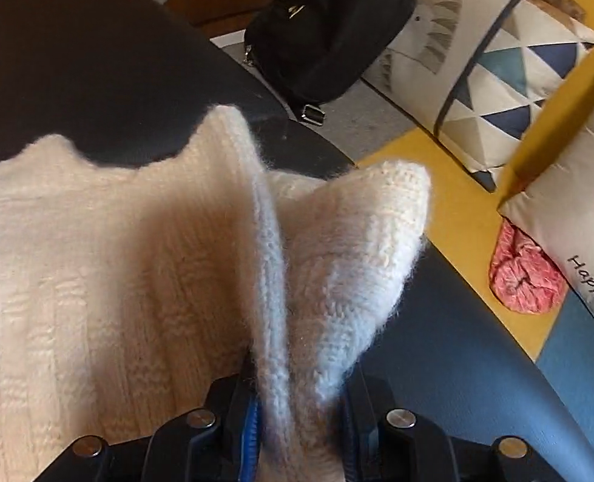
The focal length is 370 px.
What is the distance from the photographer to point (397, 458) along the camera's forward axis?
6.3cm

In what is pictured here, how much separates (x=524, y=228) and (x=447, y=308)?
15.46 inches

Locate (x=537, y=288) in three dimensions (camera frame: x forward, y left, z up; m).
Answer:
(0.456, -0.348, -0.068)

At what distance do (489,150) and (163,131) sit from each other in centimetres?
47.9

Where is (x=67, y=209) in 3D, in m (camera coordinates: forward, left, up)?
(0.153, 0.109, 0.015)

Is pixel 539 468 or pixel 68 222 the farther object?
pixel 68 222

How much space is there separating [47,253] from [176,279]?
0.066 meters

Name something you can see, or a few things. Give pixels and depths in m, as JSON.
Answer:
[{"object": "small black bag", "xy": [332, 24], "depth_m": 0.476}, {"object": "fluffy cream knitted sweater", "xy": [4, 309], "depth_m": 0.117}]

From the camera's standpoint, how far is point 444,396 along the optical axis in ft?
0.576

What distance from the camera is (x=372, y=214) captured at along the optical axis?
118 mm

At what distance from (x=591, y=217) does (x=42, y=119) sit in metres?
0.646

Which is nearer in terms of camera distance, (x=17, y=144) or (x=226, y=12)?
(x=17, y=144)

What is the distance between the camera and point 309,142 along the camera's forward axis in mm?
258

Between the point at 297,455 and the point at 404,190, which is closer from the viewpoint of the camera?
the point at 297,455

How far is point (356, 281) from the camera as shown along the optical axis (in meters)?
0.107

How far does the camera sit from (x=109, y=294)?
13.0 cm

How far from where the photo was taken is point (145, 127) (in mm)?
242

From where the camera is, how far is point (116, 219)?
152 mm
